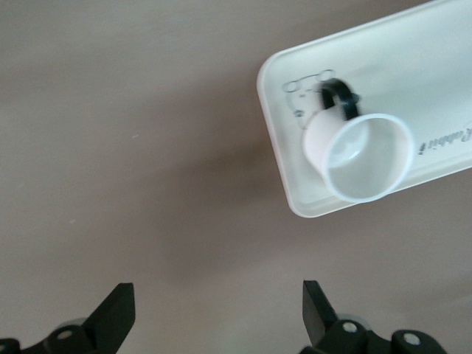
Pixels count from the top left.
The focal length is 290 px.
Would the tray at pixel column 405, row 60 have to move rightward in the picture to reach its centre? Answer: No.
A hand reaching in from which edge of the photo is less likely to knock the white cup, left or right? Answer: Left.
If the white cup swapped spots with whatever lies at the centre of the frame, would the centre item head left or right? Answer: Right.
